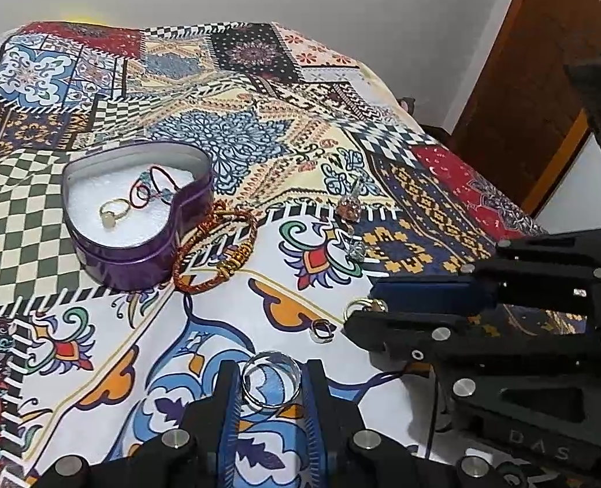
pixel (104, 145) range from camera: 10.4 inches
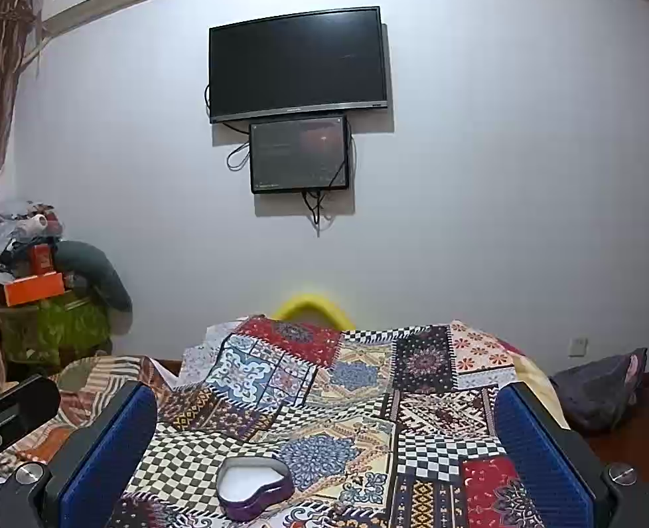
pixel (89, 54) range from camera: 66.9 inches
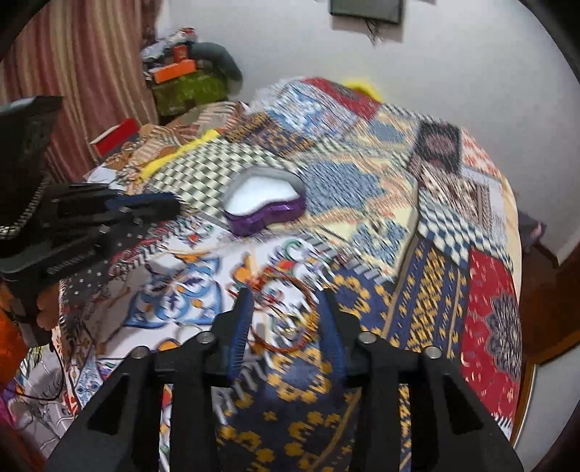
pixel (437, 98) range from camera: 33.3 inches
